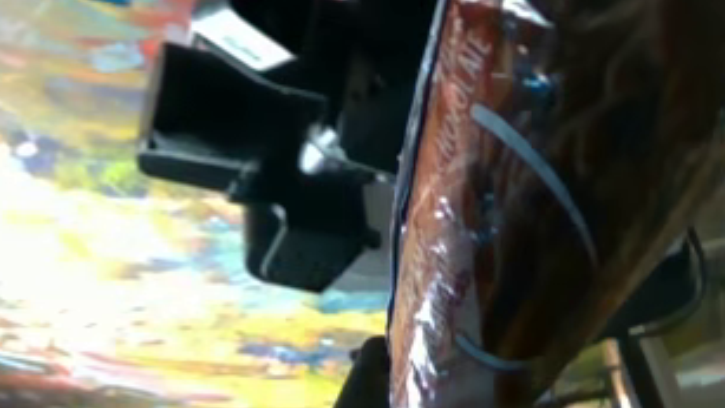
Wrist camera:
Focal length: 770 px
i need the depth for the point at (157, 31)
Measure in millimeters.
~1080 millimeters
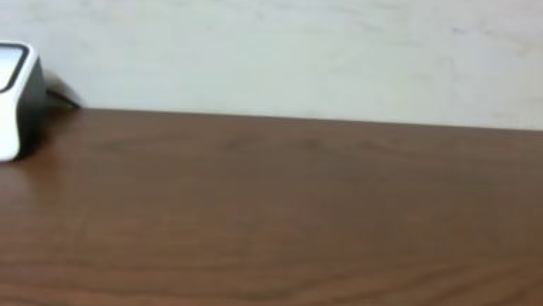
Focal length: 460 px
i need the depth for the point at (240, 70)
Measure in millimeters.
~567 millimeters
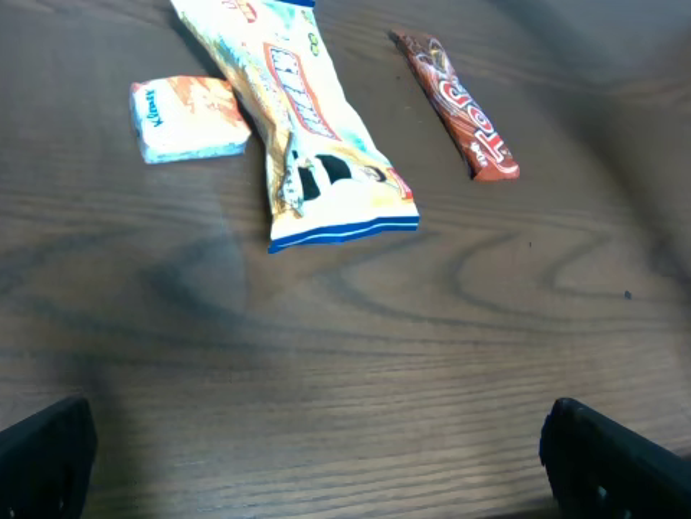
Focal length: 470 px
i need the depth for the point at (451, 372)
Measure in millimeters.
~328 millimeters
